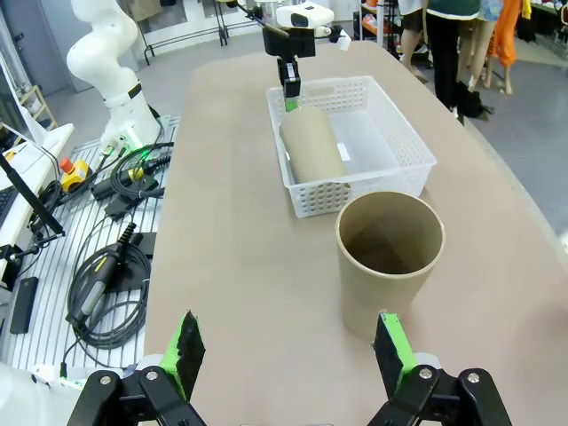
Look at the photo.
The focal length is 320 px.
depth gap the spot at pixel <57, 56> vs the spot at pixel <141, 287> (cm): 239.9
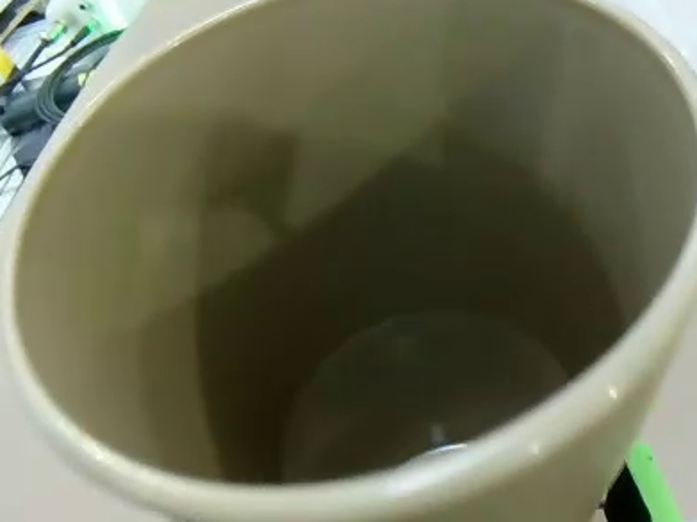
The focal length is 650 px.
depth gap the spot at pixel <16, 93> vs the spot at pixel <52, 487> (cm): 49.2
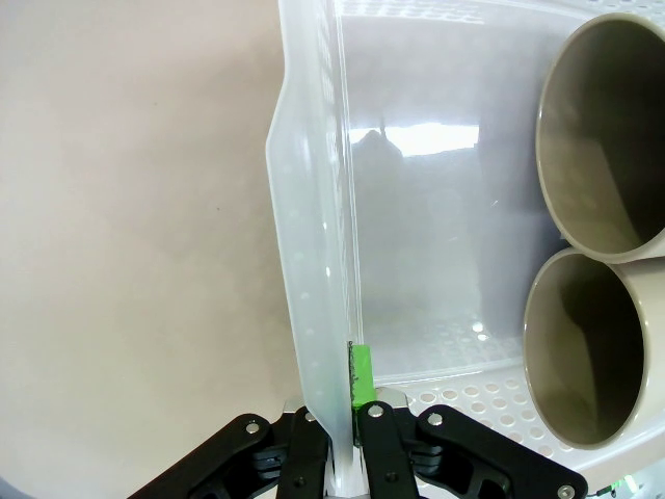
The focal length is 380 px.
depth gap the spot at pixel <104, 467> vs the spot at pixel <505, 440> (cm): 13.2
